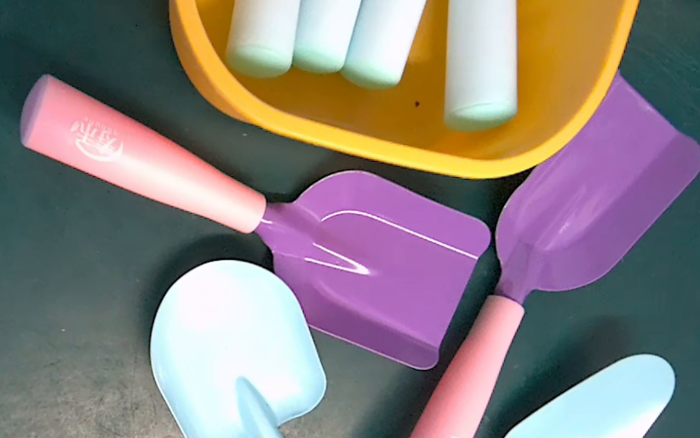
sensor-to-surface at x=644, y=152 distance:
0.332 meters.
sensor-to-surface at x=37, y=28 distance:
0.211 meters.
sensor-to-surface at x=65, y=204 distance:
0.221 meters.
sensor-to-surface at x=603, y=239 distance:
0.335 meters.
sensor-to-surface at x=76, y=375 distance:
0.229 meters.
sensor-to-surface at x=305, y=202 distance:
0.267 meters.
